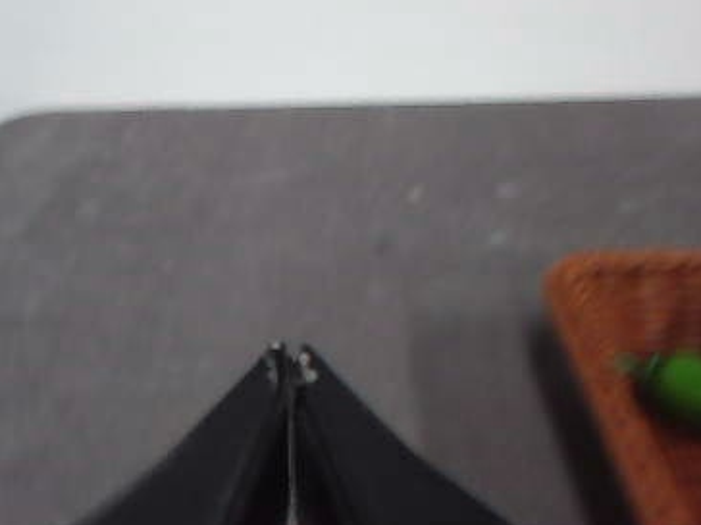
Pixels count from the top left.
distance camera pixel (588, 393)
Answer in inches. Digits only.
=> 13.4
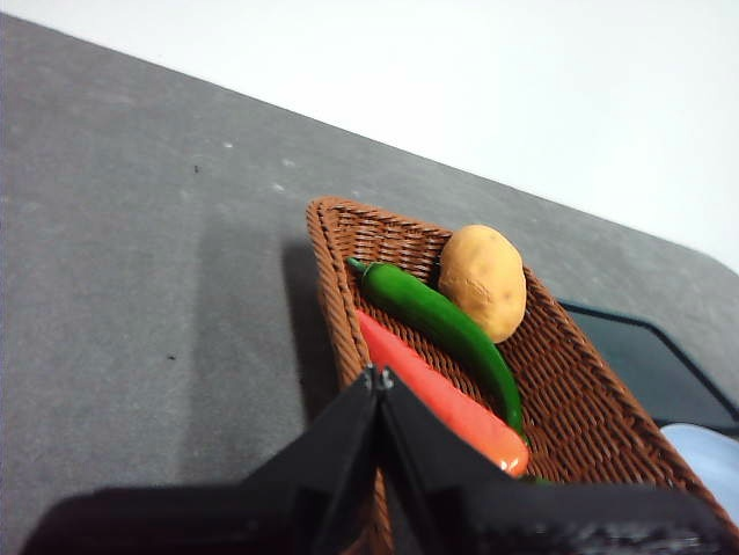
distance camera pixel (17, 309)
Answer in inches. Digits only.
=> 10.5
